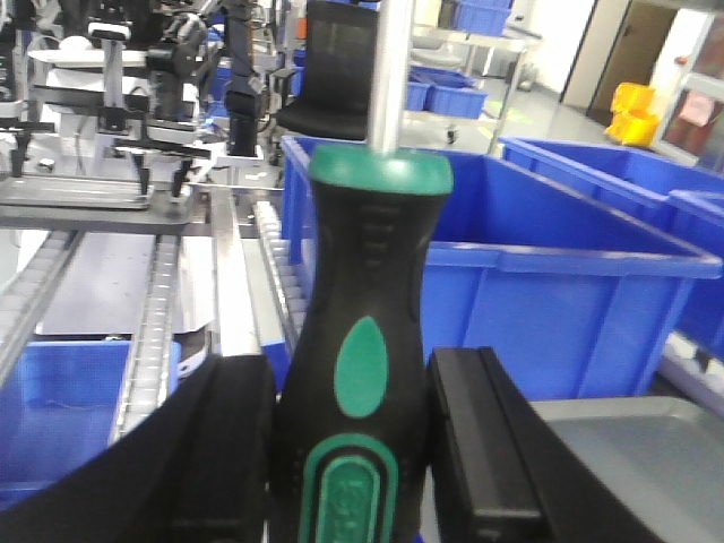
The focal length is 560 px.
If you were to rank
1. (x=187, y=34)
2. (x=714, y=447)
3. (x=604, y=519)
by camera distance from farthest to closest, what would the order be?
(x=187, y=34), (x=714, y=447), (x=604, y=519)

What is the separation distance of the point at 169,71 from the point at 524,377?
0.742m

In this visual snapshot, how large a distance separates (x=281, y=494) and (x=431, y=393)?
0.032 meters

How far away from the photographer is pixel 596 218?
2.205 ft

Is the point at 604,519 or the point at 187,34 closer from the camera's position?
the point at 604,519

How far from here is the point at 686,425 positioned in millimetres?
561

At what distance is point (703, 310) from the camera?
0.736 m

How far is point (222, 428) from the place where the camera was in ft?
0.284

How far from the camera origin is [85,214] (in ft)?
2.903

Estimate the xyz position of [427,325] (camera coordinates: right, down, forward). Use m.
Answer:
(0.068, 0.067, 0.484)

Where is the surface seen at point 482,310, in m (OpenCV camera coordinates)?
(0.117, 0.055, 0.493)

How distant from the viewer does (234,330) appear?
1.889 ft

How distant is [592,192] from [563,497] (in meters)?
0.949

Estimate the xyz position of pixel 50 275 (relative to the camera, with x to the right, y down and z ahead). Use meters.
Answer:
(-0.378, 0.035, 0.713)

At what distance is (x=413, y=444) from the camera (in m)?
0.098

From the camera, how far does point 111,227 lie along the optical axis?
877 millimetres

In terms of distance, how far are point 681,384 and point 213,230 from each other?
25.07 inches

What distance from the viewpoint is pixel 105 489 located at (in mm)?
68

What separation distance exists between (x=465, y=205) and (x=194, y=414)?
35.63 inches

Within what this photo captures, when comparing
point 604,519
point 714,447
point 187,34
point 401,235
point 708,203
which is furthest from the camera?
point 187,34

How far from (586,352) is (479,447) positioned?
20.04 inches

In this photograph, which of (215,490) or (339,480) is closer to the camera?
(215,490)

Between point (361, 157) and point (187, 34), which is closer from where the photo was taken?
point (361, 157)
